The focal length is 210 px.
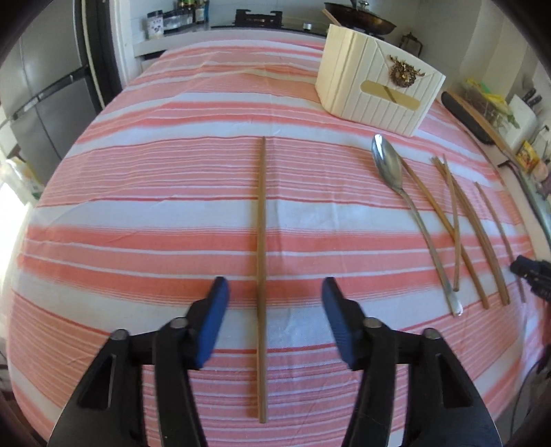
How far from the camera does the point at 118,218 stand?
14.0 cm

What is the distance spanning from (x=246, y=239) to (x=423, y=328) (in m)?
0.15

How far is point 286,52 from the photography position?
41.8 centimetres

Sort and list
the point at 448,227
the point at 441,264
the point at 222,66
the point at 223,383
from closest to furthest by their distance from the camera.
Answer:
the point at 223,383, the point at 441,264, the point at 448,227, the point at 222,66

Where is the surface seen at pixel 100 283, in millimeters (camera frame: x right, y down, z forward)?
(-125, 41, 111)

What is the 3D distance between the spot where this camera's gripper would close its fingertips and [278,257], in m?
0.02

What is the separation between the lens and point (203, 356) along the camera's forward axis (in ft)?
0.22

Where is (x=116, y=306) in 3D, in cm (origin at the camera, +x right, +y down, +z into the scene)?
(-10.5, 5.3, 10.6)

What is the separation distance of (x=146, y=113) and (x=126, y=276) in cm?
22.0

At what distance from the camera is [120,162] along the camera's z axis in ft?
0.56

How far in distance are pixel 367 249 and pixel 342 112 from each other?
19.5 centimetres

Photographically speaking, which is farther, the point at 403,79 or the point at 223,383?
the point at 403,79

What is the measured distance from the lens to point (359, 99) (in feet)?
0.73

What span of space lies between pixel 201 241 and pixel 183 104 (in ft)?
0.68

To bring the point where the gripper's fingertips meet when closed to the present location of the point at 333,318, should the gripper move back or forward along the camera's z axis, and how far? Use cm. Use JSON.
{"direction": "back", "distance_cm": 3.9}

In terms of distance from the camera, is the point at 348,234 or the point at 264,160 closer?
the point at 348,234

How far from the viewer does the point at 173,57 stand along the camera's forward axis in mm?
382

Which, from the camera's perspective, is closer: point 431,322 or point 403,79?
point 431,322

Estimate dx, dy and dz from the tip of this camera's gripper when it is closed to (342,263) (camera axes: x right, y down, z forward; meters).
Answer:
(0.049, -0.009, 0.013)

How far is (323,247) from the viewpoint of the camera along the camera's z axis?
5.86 inches

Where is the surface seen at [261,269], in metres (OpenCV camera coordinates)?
(-0.008, 0.027, 0.136)

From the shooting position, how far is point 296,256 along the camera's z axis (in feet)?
0.47

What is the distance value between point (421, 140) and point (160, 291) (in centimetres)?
39.9

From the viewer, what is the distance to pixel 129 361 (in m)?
0.05

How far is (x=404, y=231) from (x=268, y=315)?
0.14 metres

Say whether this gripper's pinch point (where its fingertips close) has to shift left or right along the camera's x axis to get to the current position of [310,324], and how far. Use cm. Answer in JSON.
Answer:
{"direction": "right", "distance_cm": 2.3}

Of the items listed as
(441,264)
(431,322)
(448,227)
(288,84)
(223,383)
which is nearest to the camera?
(223,383)
